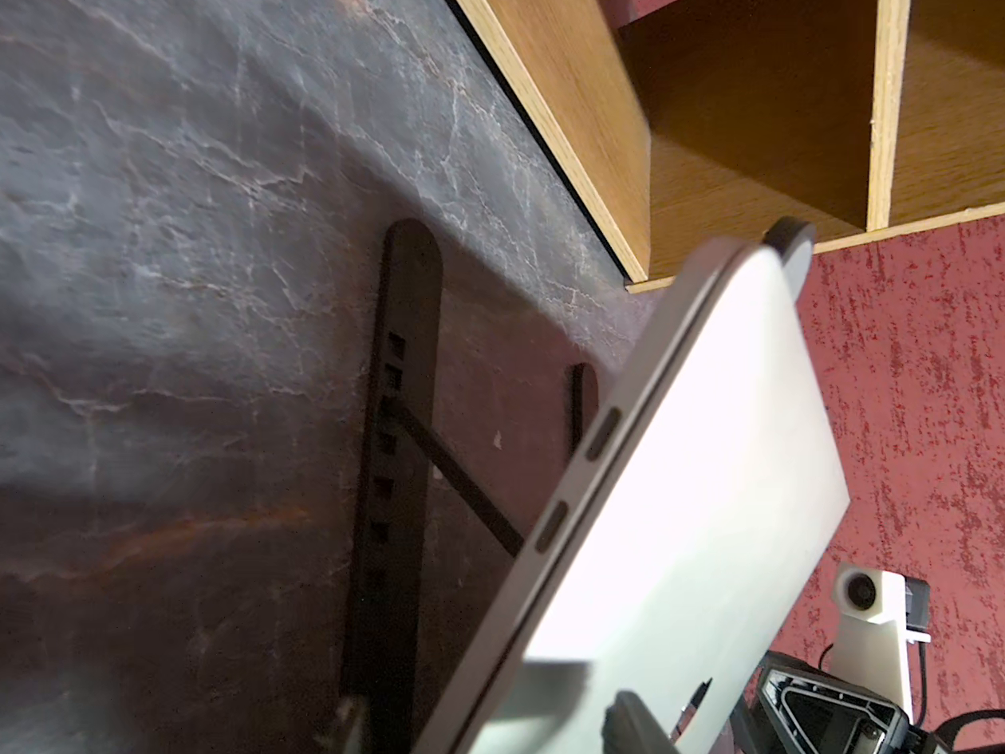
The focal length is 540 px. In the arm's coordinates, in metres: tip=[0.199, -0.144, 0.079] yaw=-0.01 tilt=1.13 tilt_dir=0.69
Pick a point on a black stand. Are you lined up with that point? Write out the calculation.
Black stand: pixel (396, 437)
Going straight down, the gripper lands at: (487, 718)
Gap right in the image ≈ 0.053 m (measured in the arm's xy plane; from this camera angle, the point appears left of the landing spot)
Gap up in the image ≈ 0.058 m
Image right, in the arm's axes = (cos(yaw), sin(yaw)) = (cos(-0.01), sin(-0.01)) = (1.000, -0.010)
Image up, in the arm's axes = (-sin(yaw), cos(yaw)) = (0.010, 1.000)
Move = gap right × image right + gap up × image up = 0.053 × (1.000, -0.010) + 0.058 × (0.010, 1.000) = (0.054, 0.057) m
Goal = tip + move = (0.199, -0.144) + (0.054, 0.057) = (0.253, -0.087) m
Length of the move = √(0.054² + 0.057²) = 0.079 m
Lined up (within 0.02 m)? 0.079 ≥ 0.02, so no
